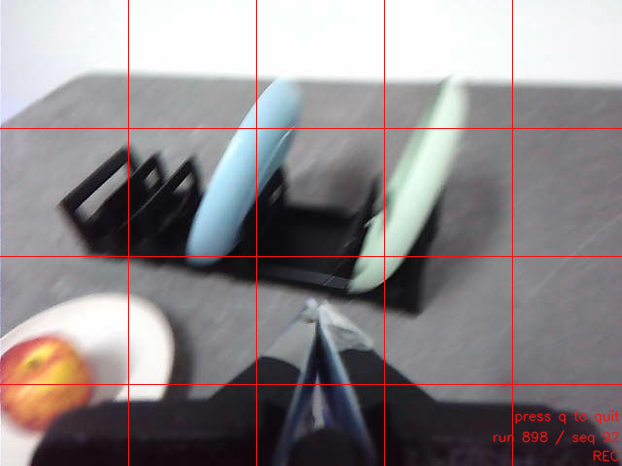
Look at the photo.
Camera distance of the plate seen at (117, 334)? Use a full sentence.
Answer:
The distance between the camera and the plate seen at (117, 334) comes out to 16.8 inches.
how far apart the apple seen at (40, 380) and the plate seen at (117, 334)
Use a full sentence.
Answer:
Between the apple seen at (40, 380) and the plate seen at (117, 334), the distance is 3.8 inches.
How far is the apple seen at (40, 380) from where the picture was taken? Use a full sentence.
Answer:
The apple seen at (40, 380) sits 13.1 inches from the camera.
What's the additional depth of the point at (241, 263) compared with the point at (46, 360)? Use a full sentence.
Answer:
The depth of the point at (241, 263) exceeds that of the point at (46, 360) by 4.3 inches.
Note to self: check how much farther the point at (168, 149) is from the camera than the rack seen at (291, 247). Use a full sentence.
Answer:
From the camera, the point at (168, 149) is more distant than the rack seen at (291, 247) by 7.9 inches.
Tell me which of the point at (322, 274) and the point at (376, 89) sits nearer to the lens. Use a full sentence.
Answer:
Measured from the camera, the closer of the point at (322, 274) and the point at (376, 89) is the point at (322, 274).
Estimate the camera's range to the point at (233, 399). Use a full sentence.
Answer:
In this image, the depth of the point at (233, 399) is roughly 3.0 inches.
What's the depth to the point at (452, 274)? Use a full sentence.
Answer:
In this image, the depth of the point at (452, 274) is roughly 17.5 inches.
